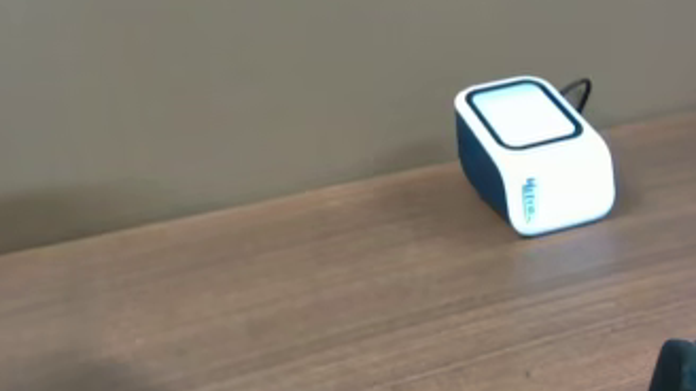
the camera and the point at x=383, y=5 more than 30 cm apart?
yes
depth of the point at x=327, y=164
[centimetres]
67 cm
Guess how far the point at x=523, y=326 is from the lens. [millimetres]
449 mm
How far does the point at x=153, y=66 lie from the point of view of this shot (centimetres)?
59 cm
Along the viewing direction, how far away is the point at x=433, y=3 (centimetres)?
63 cm
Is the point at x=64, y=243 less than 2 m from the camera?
yes
